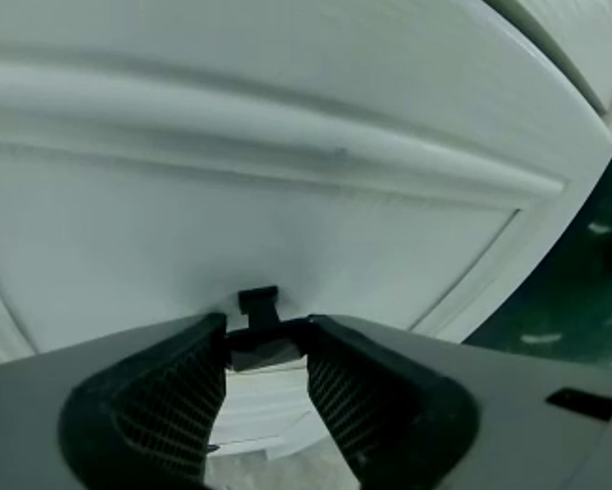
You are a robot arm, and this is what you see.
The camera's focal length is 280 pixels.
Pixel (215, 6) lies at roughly 1.4 inches from the camera.
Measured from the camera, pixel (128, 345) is 2.6 inches away.
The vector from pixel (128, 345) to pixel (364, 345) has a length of 2.5 inches.
